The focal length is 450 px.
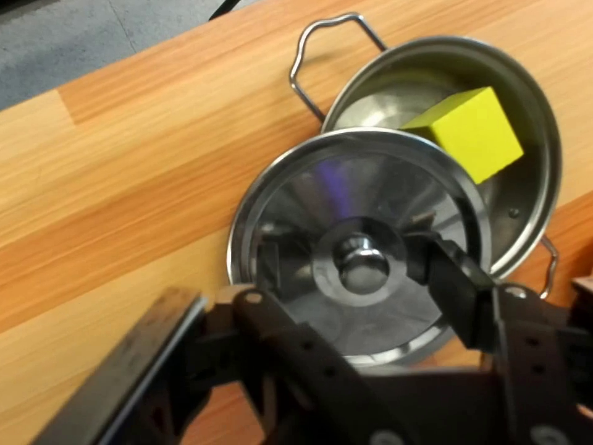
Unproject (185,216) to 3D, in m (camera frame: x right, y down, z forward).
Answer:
(-0.046, -0.003, 0.188)

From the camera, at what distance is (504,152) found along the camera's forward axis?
0.174 meters

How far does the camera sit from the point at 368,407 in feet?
0.250

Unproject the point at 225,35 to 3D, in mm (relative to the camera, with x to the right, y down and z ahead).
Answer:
(-29, -75, 182)

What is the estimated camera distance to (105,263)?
0.184 metres

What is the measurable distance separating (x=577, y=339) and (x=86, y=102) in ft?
0.593

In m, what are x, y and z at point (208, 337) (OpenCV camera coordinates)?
(-0.022, 0.029, 0.114)

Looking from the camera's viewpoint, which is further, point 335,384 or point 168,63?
point 168,63

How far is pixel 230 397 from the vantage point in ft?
0.671

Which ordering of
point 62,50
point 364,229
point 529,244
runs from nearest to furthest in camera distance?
point 364,229, point 529,244, point 62,50

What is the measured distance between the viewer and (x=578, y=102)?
213 millimetres

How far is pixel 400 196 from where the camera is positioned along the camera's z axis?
0.165m

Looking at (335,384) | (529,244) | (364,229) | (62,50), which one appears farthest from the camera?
(62,50)

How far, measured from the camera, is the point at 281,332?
0.101 m

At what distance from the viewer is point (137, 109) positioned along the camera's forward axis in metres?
0.180

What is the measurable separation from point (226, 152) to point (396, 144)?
70mm

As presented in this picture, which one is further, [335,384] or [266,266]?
[266,266]

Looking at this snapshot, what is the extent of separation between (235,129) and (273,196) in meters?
0.040

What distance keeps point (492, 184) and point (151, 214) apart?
0.147 metres

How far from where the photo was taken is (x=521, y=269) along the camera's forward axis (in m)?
0.218

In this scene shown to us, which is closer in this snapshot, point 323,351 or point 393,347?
point 323,351

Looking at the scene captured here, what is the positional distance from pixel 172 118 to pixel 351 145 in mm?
75

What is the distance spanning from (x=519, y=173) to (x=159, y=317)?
0.517 feet
